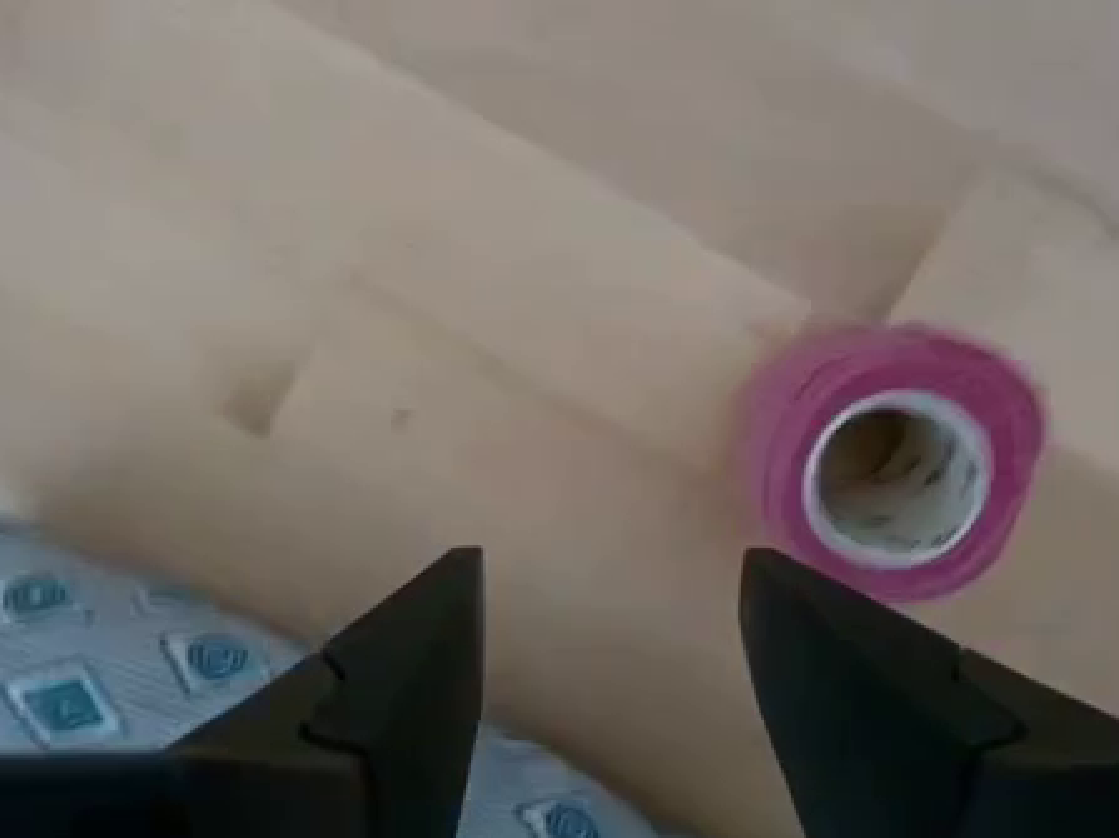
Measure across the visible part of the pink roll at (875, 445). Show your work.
True size ≈ 5.8 cm
Edge pixels: (752, 384), (1018, 517)
Apparent size = √((1018 - 752)² + (517 - 384)²) = 297 px
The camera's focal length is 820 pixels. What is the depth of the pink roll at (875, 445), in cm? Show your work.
Distance = focal length × true size / apparent size = 820 × 5.8 / 297 = 16.0 cm
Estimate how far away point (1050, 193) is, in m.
0.162
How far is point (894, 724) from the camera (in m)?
0.070
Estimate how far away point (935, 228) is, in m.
0.166
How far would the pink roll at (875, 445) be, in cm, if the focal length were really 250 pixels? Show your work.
Distance = focal length × true size / apparent size = 250 × 5.8 / 297 = 4.9 cm
